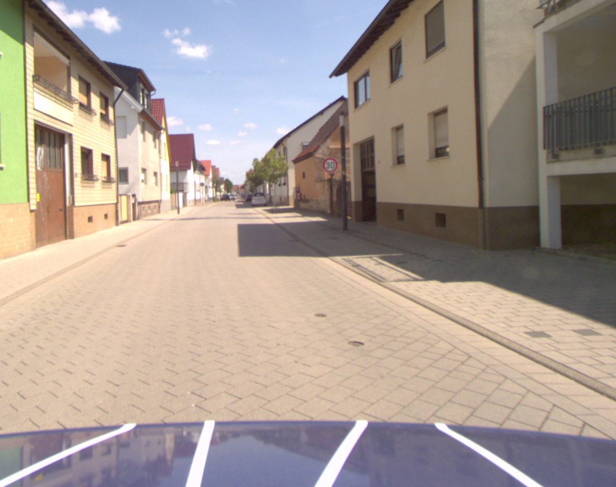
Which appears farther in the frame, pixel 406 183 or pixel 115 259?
pixel 406 183

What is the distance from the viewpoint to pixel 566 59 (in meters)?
10.8

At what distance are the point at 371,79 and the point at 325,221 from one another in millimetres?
6557

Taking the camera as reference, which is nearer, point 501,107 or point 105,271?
point 105,271

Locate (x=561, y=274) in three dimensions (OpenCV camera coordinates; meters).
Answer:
(3.98, 0.45, 8.61)

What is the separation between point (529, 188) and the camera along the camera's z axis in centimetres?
1107

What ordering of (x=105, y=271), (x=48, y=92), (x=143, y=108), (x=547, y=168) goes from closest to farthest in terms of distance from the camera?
(x=105, y=271) → (x=547, y=168) → (x=48, y=92) → (x=143, y=108)

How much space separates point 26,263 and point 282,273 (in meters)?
6.74

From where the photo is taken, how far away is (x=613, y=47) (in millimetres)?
10884

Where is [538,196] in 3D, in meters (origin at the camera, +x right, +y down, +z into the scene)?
(4.81, -1.10, 11.11)

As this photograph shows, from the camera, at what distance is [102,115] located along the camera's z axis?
65.1 ft

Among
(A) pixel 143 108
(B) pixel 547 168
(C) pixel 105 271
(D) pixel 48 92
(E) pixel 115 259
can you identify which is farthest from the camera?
(A) pixel 143 108

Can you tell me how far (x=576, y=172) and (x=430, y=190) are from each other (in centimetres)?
454

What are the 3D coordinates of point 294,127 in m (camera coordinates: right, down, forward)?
(-1.70, -11.60, 44.84)

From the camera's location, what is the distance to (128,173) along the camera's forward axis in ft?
87.8

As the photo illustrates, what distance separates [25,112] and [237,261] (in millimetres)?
7537

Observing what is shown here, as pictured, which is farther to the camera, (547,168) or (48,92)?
(48,92)

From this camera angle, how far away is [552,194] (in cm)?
1056

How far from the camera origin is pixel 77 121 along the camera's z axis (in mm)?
15413

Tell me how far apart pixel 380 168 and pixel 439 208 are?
512 centimetres

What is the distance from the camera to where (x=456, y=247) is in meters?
12.1

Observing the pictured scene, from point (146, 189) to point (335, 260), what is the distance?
21.3 metres

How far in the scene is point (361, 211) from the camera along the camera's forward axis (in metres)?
22.1
